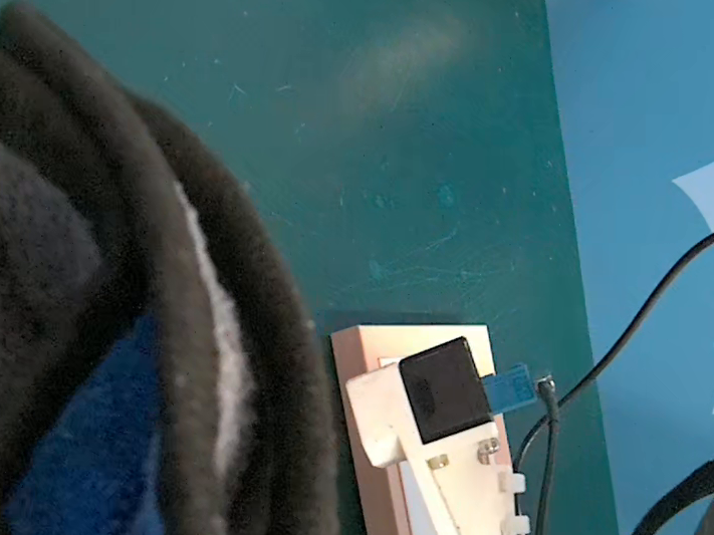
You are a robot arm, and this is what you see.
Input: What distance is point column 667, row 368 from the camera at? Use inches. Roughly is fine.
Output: 24 inches
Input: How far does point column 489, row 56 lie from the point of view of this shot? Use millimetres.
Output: 584 millimetres
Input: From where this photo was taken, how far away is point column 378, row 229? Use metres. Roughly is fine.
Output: 0.42 metres
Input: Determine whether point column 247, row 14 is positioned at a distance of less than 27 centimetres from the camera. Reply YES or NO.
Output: NO
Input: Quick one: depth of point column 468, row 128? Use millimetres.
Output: 532 millimetres
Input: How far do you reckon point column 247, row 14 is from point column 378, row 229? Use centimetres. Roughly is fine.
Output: 13 centimetres
